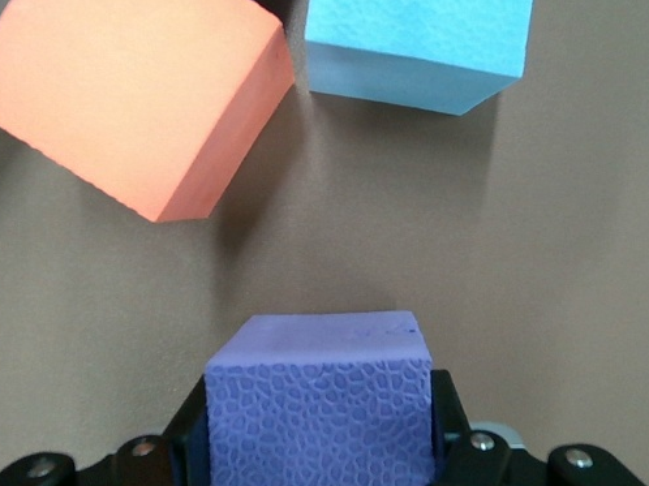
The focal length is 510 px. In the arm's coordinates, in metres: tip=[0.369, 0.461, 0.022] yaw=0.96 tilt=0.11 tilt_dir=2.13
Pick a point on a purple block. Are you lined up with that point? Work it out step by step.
Purple block: pixel (316, 344)
Spot straight below the gripper: (325, 391)
Gap right in the image ≈ -0.002 m
Gap up in the image ≈ 0.022 m
Image right, in the arm's axes = (cos(yaw), sin(yaw)) = (cos(0.96), sin(0.96)) = (0.574, 0.819)
Image up, in the arm's axes = (-sin(yaw), cos(yaw)) = (-0.819, 0.574)
Move = gap right × image right + gap up × image up = -0.002 × (0.574, 0.819) + 0.022 × (-0.819, 0.574) = (-0.019, 0.011) m
Goal = tip + move = (0.369, 0.461) + (-0.019, 0.011) = (0.350, 0.472) m
Distance to move = √((-0.019)² + 0.011²) = 0.022 m
Lined up (within 0.02 m)? 0.022 ≥ 0.02, so no
